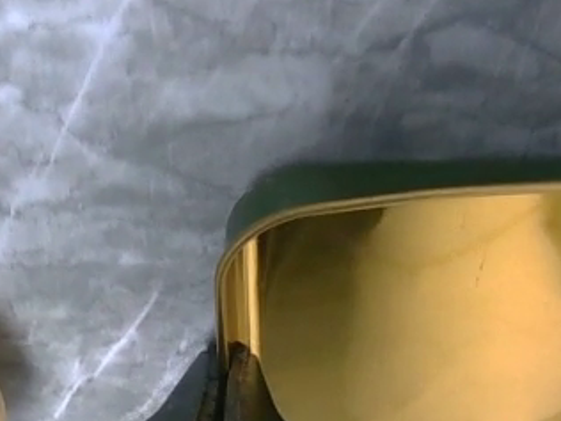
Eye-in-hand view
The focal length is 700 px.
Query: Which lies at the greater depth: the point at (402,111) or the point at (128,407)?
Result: The point at (128,407).
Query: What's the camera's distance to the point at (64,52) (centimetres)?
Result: 10.0 centimeters.
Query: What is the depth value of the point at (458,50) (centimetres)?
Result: 10.0 centimeters.
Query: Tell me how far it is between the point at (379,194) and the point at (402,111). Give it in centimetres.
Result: 1.3 centimeters.
